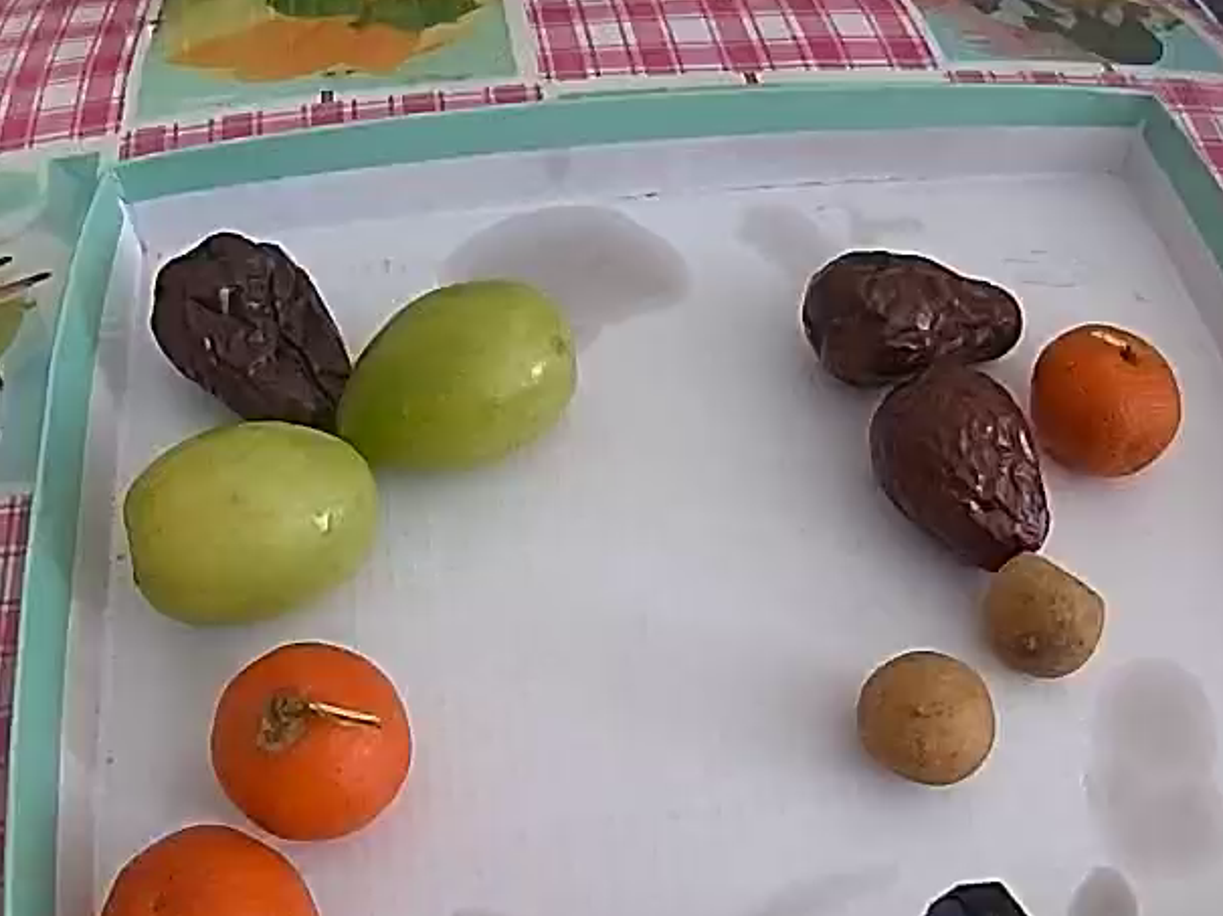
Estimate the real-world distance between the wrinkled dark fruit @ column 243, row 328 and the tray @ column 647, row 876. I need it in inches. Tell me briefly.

Just about 5.5in.

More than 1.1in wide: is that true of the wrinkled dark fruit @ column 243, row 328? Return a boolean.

True

